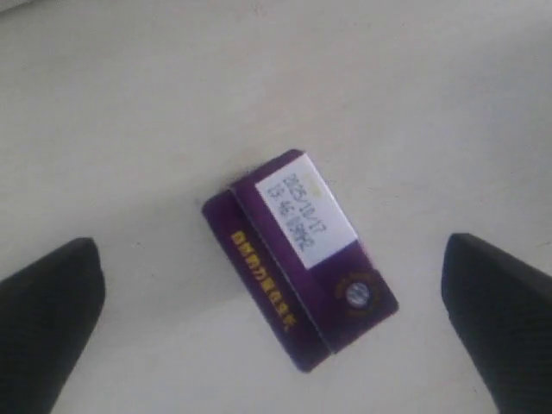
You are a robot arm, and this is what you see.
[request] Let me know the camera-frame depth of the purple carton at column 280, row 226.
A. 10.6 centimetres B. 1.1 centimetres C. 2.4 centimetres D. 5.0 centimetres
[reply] A.
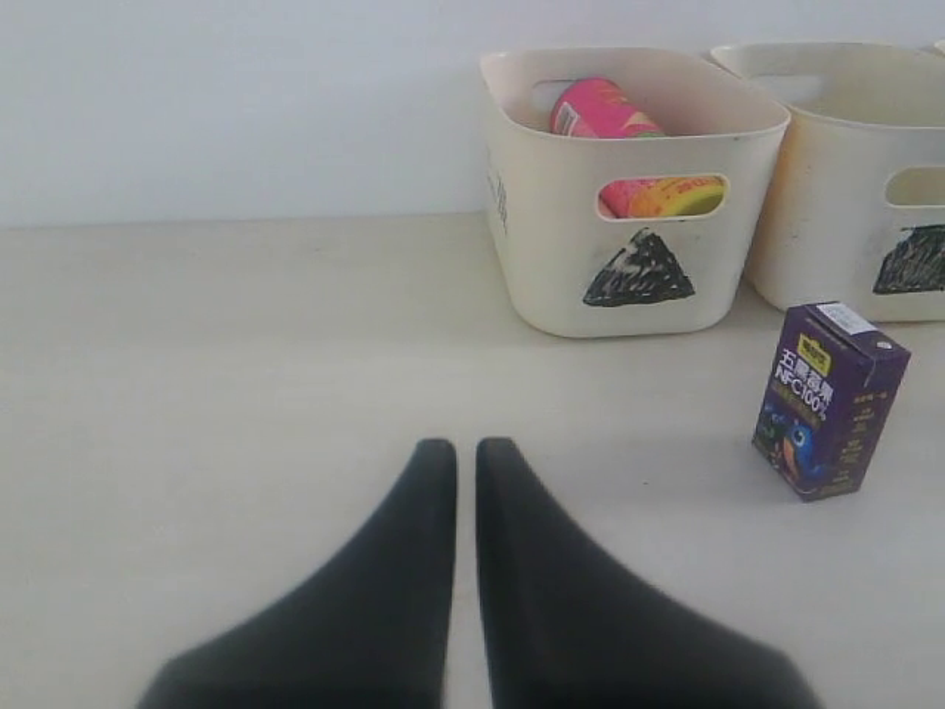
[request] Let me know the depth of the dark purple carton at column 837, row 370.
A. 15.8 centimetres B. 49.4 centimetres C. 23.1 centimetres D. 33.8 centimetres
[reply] D.
